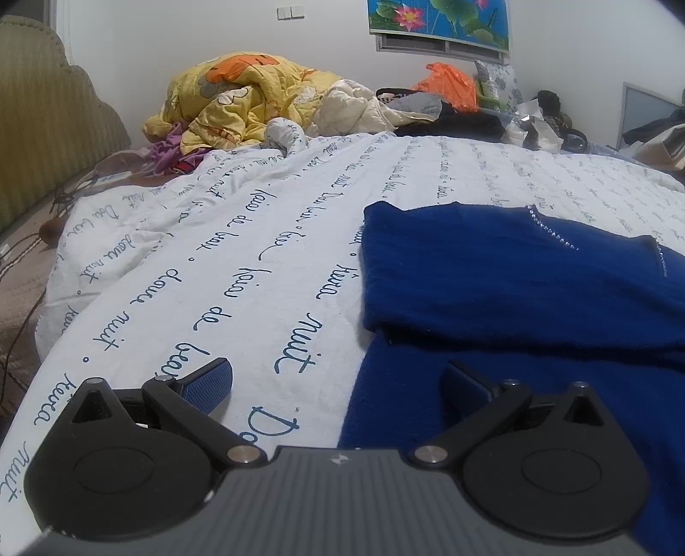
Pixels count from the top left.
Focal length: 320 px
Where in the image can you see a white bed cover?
(x=240, y=265)
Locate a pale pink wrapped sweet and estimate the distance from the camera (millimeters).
This image doesn't seem to have a pale pink wrapped sweet in it.
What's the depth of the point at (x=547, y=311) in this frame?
That's 159 millimeters.
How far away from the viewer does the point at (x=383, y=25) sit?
Looks like 1588 millimeters.
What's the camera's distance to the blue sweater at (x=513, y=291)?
About 174 millimeters.
